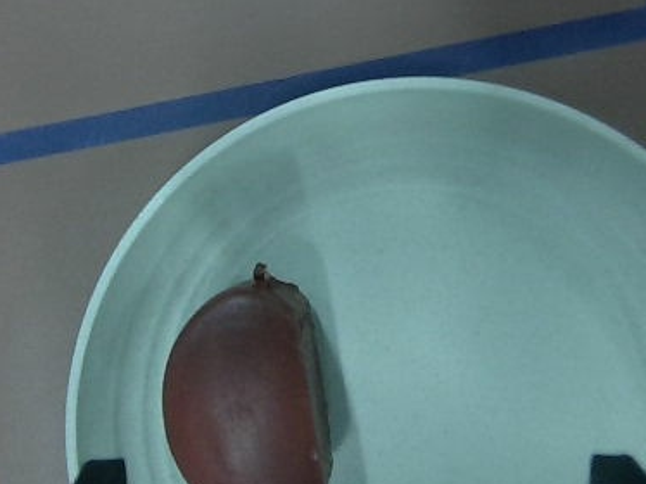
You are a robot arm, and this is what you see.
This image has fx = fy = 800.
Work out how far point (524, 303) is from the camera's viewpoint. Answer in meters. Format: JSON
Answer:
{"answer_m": 0.243}
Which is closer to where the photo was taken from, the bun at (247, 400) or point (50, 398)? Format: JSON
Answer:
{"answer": "bun at (247, 400)"}
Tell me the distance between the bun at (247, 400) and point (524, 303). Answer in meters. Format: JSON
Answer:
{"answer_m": 0.089}
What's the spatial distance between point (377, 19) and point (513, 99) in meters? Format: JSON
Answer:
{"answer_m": 0.053}
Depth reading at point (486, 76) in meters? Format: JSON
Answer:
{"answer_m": 0.243}
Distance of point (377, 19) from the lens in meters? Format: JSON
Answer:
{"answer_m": 0.243}
